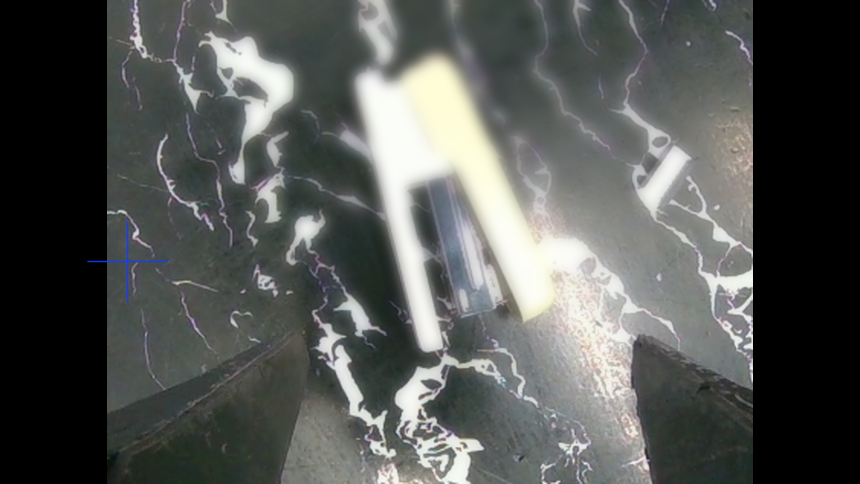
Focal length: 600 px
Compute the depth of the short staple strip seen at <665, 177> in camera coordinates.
247 mm

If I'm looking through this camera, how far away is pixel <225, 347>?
238 mm

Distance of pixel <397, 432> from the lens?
239 mm

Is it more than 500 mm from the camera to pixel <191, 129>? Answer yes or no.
No

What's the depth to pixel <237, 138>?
241 mm

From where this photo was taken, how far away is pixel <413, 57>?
245 mm

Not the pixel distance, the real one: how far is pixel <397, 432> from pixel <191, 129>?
145 mm

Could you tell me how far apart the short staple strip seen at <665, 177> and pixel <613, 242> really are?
35 mm

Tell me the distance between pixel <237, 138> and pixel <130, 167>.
42 mm

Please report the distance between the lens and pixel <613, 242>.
245 mm

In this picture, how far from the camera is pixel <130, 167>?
239 mm

